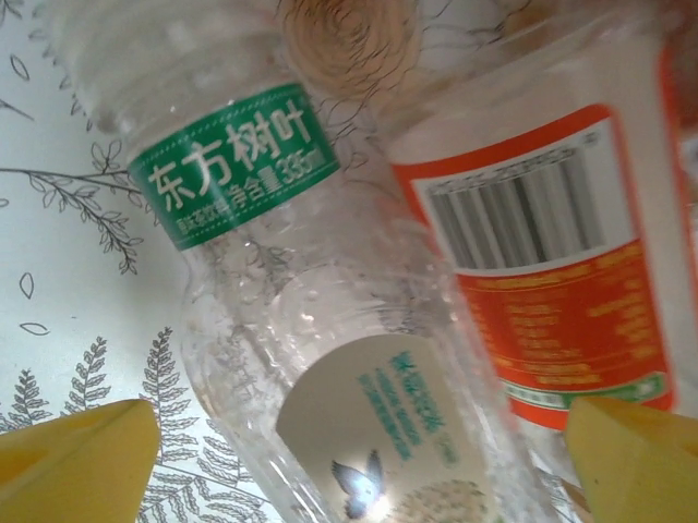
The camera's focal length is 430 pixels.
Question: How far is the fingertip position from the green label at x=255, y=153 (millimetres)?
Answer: Looks like 60mm.

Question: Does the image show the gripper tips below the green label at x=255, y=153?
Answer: Yes.

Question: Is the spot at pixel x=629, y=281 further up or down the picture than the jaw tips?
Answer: In the picture, the spot at pixel x=629, y=281 appears further up.

